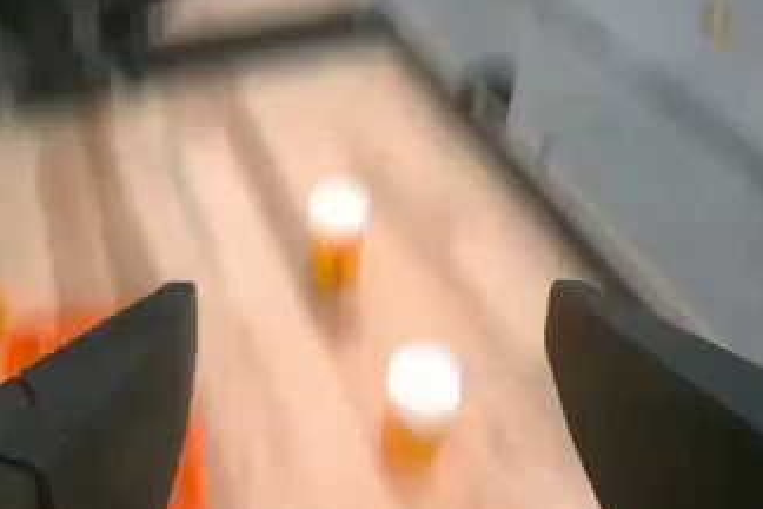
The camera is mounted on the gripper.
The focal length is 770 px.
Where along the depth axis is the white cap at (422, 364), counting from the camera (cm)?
46.1 centimeters

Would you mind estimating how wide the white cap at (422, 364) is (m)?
0.043 meters

